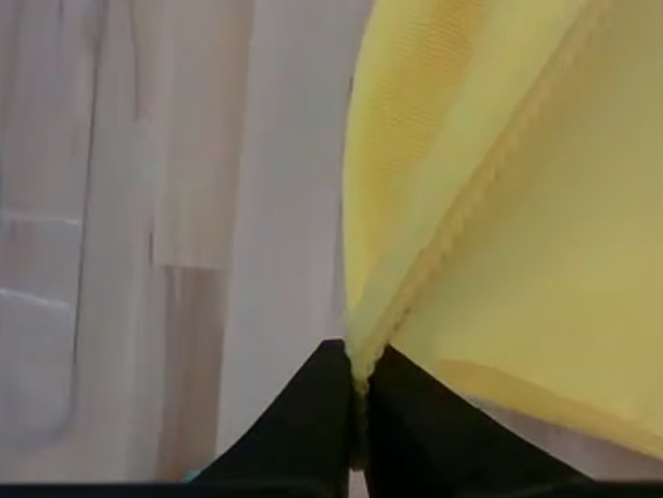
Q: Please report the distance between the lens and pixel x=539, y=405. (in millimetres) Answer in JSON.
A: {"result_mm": 196}
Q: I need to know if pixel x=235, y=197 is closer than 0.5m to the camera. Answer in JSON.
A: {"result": true}
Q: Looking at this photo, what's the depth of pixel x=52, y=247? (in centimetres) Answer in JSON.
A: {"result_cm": 26.7}
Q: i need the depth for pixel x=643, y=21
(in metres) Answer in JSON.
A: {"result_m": 0.193}
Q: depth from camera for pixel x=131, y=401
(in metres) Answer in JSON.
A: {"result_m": 0.252}
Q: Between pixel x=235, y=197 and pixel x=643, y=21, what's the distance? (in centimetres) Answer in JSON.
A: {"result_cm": 15.3}
